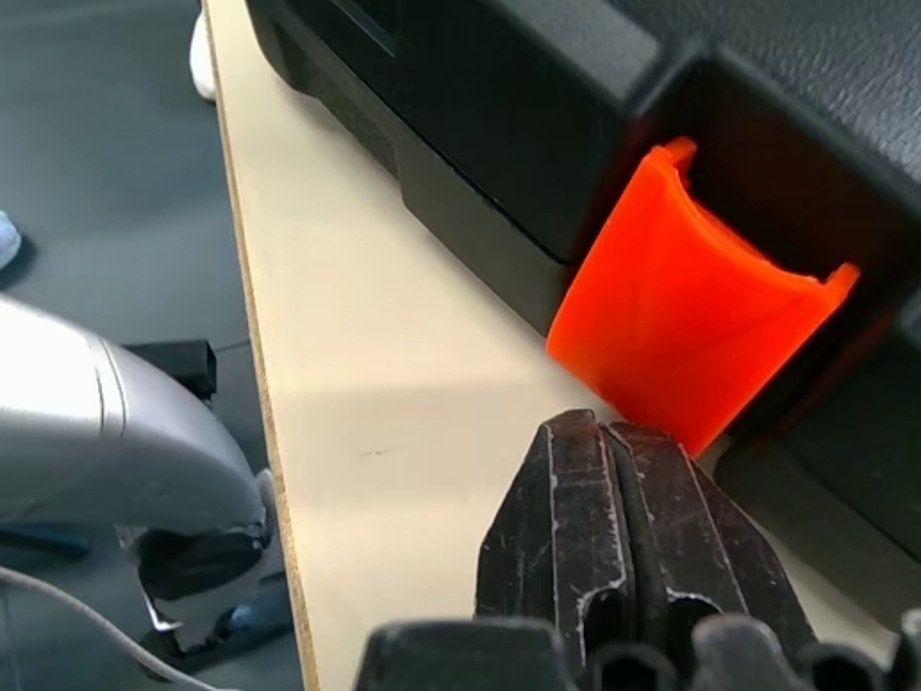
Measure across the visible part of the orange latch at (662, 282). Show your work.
Physical span: about 2.5 cm
Edges: (600, 234), (777, 371)
Span in the image = sqrt((777 - 600)^2 + (371 - 234)^2) = 224 px
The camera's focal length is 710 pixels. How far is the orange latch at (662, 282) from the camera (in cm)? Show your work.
Depth = focal length * physical span / span in the image = 710 * 2.5 / 224 = 7.9 cm
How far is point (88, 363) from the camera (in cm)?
32.3
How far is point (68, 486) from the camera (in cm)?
32.8
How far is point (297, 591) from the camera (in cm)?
10.6
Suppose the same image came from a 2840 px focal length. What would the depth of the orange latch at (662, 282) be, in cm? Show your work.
Depth = focal length * physical span / span in the image = 2840 * 2.5 / 224 = 31.7 cm
